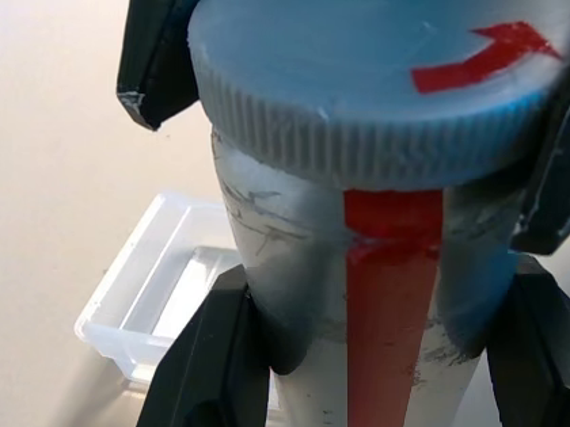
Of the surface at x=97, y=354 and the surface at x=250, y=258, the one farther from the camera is the surface at x=97, y=354.
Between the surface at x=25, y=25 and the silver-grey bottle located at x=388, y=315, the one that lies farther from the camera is the surface at x=25, y=25.
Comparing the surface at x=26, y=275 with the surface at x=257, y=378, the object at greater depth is the surface at x=26, y=275.
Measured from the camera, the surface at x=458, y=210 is 2.7 inches away.
